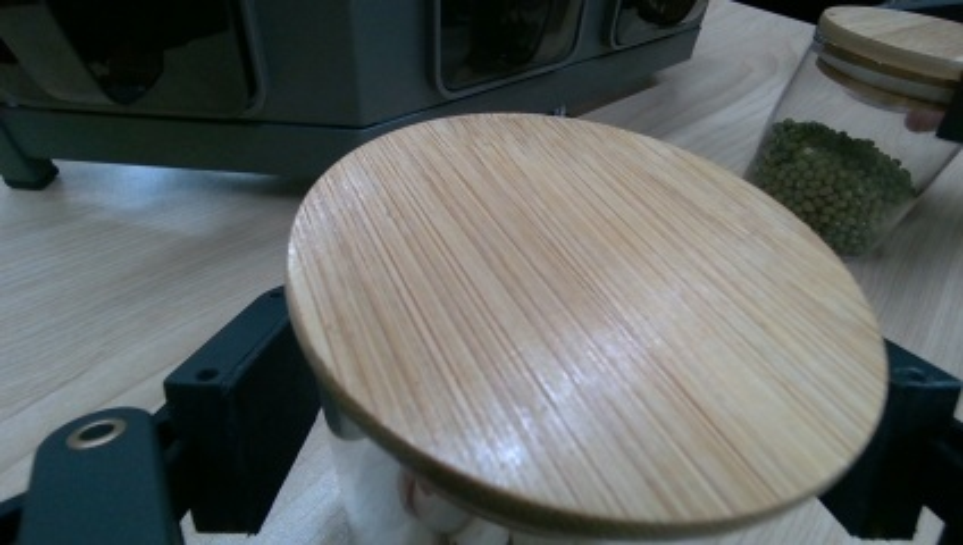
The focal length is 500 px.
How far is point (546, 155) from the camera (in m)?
0.083
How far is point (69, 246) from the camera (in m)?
0.163
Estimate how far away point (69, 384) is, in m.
0.126
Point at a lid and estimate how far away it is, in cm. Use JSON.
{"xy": [584, 309], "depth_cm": 5.7}
